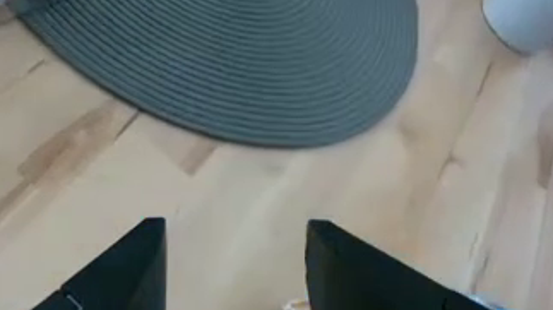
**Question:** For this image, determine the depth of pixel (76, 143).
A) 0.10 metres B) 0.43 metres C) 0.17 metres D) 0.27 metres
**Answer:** D) 0.27 metres

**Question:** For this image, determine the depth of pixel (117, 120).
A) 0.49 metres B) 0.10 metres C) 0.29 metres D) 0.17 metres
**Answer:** C) 0.29 metres

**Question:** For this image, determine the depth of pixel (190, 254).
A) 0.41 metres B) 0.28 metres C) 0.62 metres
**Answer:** B) 0.28 metres

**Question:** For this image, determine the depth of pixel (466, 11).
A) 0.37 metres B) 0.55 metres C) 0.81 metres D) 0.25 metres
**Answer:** B) 0.55 metres

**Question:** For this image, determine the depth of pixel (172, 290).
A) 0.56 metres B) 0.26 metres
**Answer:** B) 0.26 metres

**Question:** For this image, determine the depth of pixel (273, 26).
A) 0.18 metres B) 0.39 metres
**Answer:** B) 0.39 metres

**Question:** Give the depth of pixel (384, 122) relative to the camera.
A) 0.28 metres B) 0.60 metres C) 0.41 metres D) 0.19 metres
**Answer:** C) 0.41 metres

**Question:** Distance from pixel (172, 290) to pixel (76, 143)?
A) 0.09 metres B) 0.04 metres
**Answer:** A) 0.09 metres

